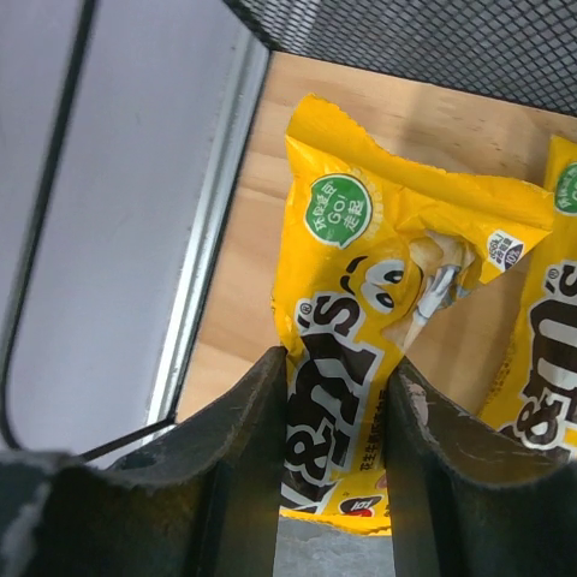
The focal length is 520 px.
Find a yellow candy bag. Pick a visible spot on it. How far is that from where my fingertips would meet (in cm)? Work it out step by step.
Where the fingertips would meet: pixel (333, 355), depth ≈ 14.9 cm
Yellow candy bag: pixel (404, 231), depth ≈ 11.6 cm
Forward = object depth - fingertip depth = 11.6 - 14.9 = -3.3 cm
Right of the fingertips ≈ 1.6 cm
Down from the fingertips ≈ -3.2 cm
Straight-line distance = √(forward² + right² + down²) = √((-3.3)² + 1.6² + (-3.2)²) = 4.9 cm
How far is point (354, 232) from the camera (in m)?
0.115
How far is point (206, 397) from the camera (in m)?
0.206
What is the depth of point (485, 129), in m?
0.172
